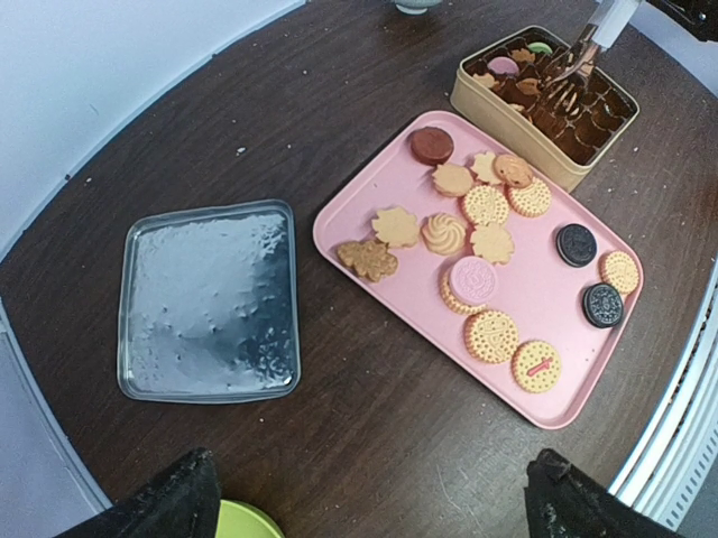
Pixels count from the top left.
Would you say the pink tray near (540, 288) or the green bowl near (242, 520) is farther from the gripper's fingertips?
A. the pink tray
B. the green bowl
A

Which direction in the image, down or up, should the green bowl near (242, 520) be moved toward the pink round cookie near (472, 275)?
A. up
B. down
A

The pink round cookie stays where it is. Does the green bowl near (242, 520) need to be moved left or right to reach it?
A. right
B. left
A

moving the gripper 100 millimeters forward: do the fingertips end up past the pink round cookie?
A. Yes
B. No
B

